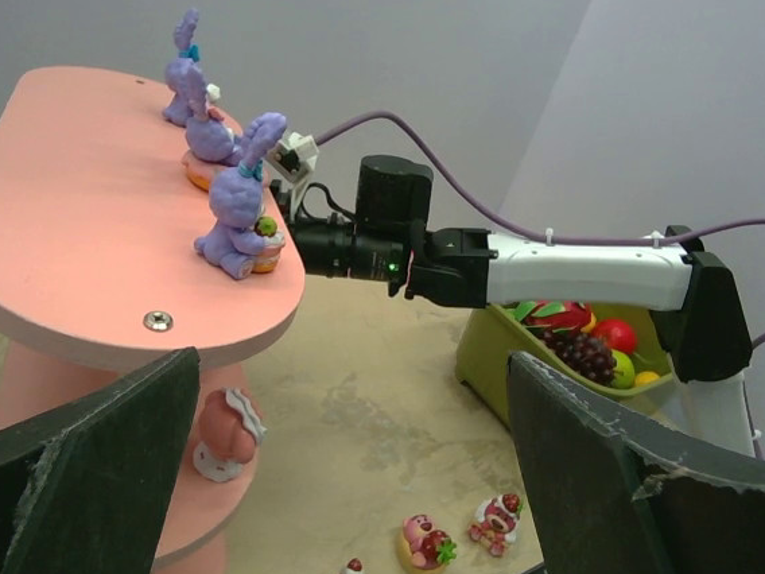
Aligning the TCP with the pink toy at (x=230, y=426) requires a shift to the left.
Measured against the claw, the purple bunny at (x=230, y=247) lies left.
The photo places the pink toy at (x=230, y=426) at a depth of 346 millimeters.
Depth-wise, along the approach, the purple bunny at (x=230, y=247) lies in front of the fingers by 123 millimeters.
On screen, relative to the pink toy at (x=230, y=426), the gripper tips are higher.
